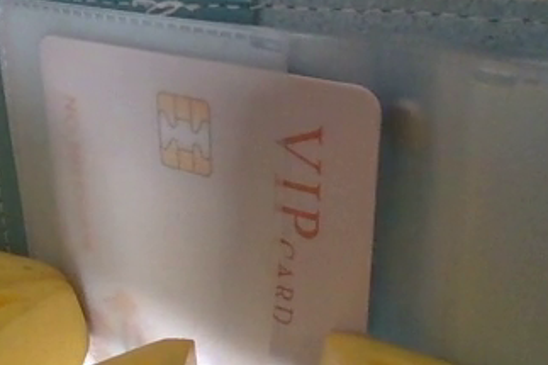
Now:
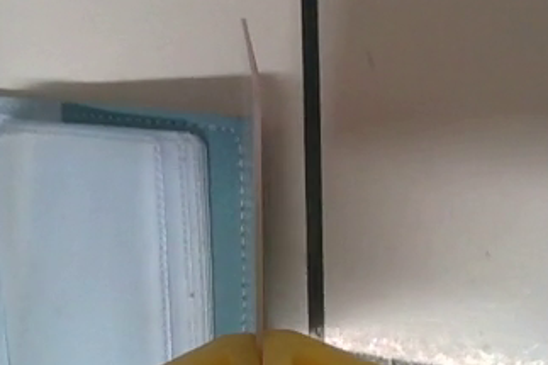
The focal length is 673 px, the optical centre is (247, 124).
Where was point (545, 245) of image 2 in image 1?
out of view
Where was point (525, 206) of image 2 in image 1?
out of view
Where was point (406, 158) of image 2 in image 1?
out of view
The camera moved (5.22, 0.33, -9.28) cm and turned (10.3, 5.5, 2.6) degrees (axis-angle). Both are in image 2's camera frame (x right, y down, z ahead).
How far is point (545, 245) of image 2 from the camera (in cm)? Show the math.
In image 1: out of view, so can't triangulate
Depth by eye ≈ 13.4 cm
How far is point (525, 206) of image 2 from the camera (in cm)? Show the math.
In image 1: out of view, so can't triangulate
Depth by eye ≈ 13.5 cm
